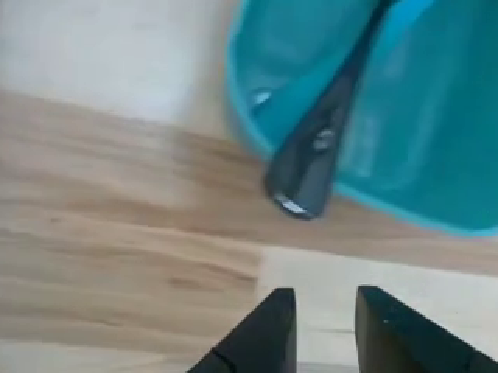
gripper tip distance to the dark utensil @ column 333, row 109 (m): 0.05
